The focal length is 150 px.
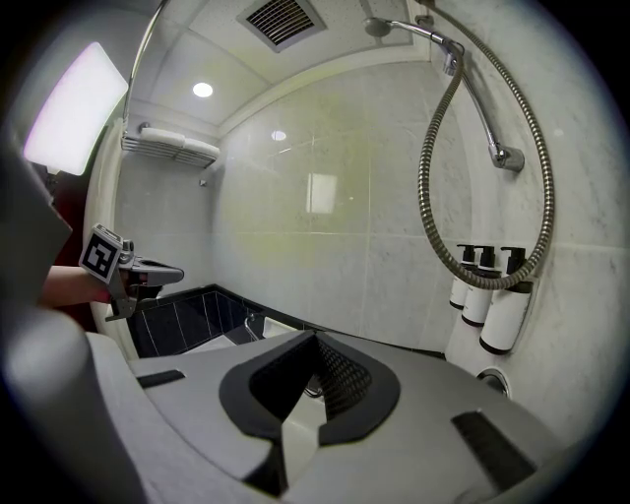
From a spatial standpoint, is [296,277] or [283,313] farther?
[283,313]

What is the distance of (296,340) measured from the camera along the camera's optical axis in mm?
92

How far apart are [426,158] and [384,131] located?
41.7cm

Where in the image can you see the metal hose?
[545,171]

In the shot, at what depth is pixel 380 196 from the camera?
456 millimetres

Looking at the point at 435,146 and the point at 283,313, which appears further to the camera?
the point at 283,313

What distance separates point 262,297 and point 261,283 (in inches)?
3.42

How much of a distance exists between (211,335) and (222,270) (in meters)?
0.635

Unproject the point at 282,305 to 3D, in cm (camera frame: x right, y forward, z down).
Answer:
(-17.5, 72.1, 25.2)

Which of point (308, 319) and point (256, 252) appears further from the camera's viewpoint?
point (256, 252)

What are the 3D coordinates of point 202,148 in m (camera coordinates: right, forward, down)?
(-0.716, 0.670, -0.676)

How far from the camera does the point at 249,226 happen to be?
30.66 inches

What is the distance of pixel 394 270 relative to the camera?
461 millimetres

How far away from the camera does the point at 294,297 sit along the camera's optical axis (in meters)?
0.673

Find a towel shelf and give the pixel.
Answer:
(167, 147)

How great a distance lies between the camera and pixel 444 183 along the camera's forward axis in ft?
1.156

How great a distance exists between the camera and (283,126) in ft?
1.998

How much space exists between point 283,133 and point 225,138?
2.204 feet

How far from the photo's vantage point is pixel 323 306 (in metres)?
0.605
